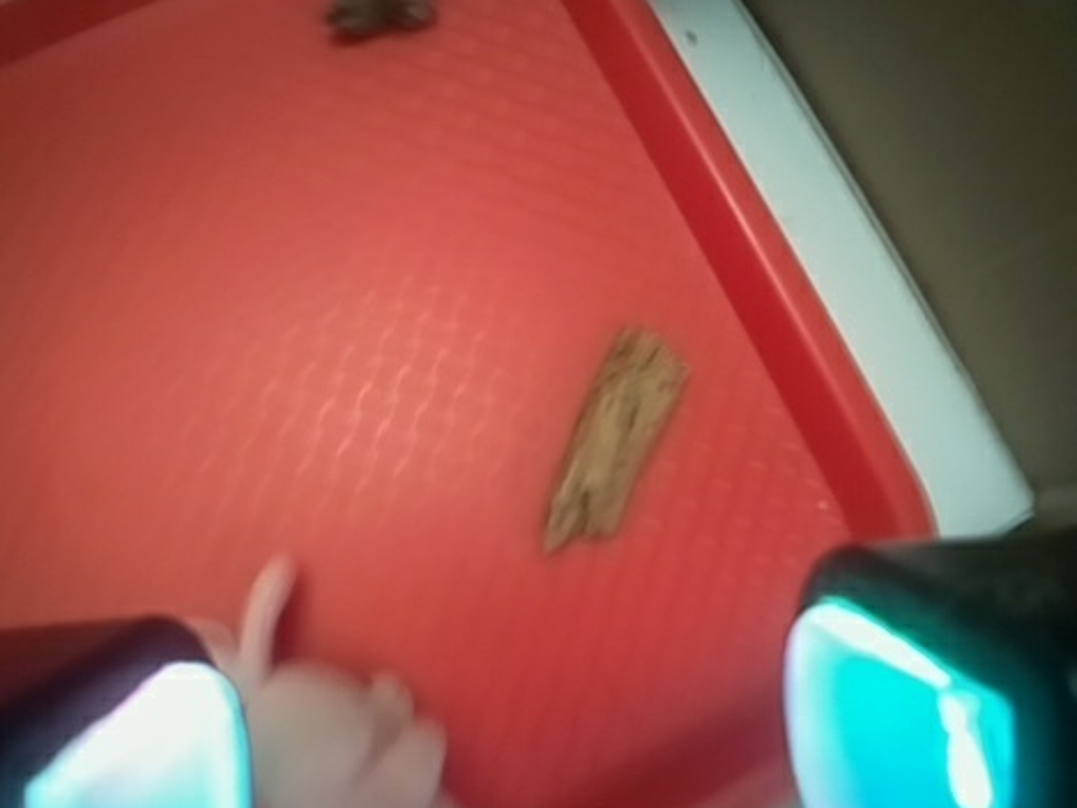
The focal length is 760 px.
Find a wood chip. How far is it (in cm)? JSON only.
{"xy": [617, 440], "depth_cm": 22.2}
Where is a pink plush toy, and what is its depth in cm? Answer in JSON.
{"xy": [367, 790], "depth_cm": 17.9}
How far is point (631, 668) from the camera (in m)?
0.216
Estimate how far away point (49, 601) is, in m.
0.202
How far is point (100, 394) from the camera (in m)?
0.214
